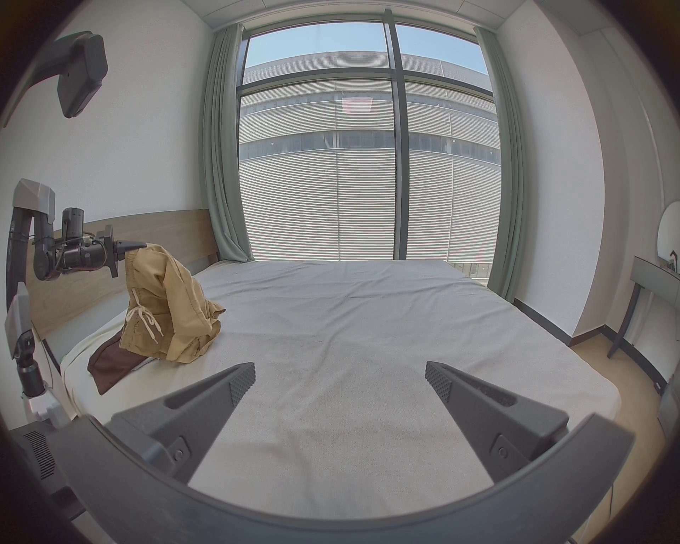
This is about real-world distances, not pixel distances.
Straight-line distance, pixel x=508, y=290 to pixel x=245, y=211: 2461 millimetres.
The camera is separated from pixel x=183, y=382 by 336 millimetres.
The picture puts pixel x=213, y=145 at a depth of 1121 millimetres.
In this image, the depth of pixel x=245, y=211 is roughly 1461 millimetres.
